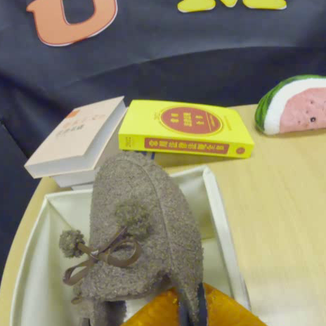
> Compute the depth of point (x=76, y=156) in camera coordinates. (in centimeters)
About 39.5 cm from the camera.
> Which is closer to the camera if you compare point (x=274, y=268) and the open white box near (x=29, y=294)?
I'd say the open white box near (x=29, y=294).
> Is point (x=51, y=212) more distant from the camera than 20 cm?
Yes.
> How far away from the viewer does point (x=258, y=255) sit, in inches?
Point (x=258, y=255) sits about 10.5 in away.
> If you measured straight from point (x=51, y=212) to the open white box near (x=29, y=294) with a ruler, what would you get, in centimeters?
Roughly 11.5 cm in a straight line.
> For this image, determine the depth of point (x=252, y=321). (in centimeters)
Point (x=252, y=321) sits about 7.4 cm away.
